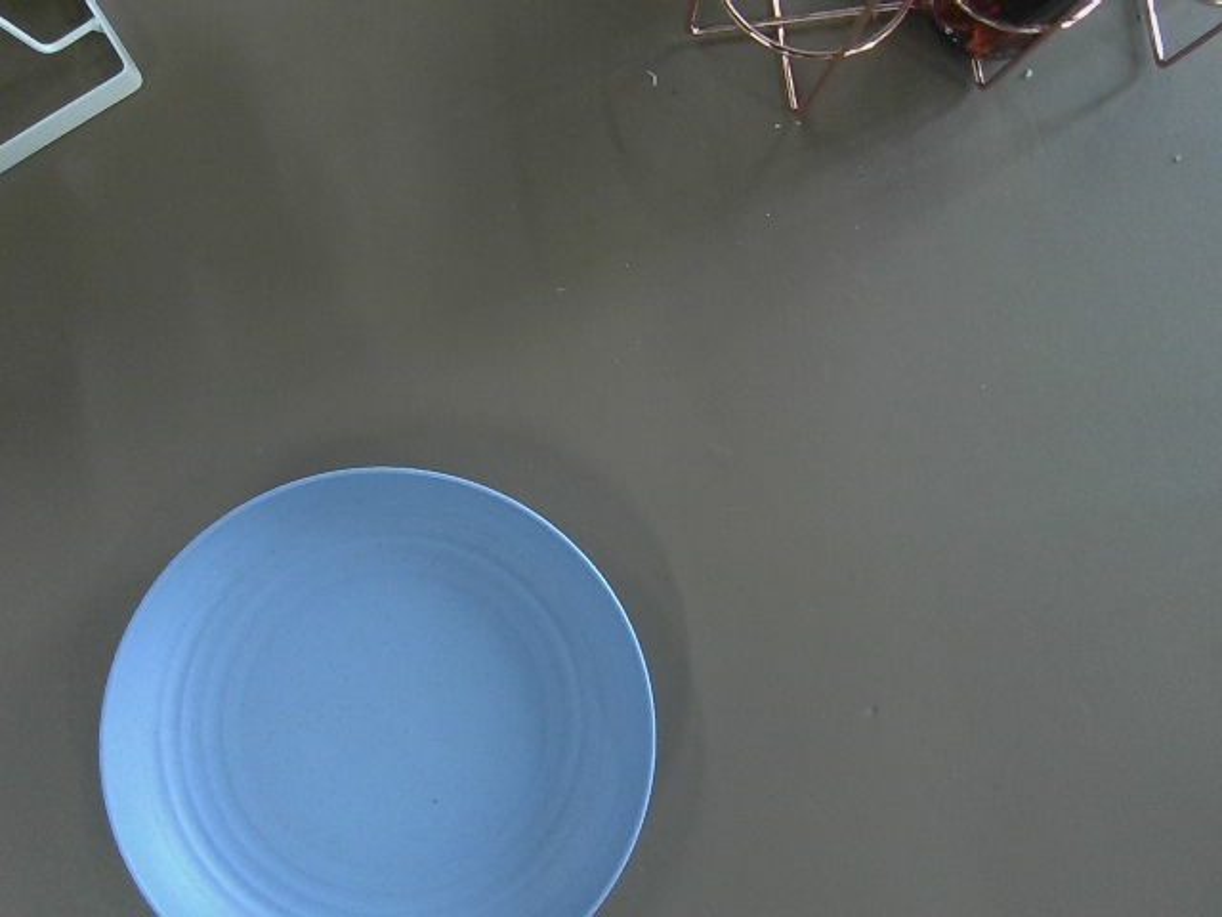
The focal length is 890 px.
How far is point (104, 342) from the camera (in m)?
0.386
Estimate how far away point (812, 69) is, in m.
0.406
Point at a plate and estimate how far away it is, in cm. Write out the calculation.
Position in the image: (379, 702)
Opposite edges: (105, 692), (650, 692)
Size in the image = 650 − 105 = 545 px
Real size ≈ 22.2 cm
Depth = focal length × real size ÷ size in the image = 890 × 22.2 ÷ 545 = 36.3 cm
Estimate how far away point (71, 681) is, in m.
0.385
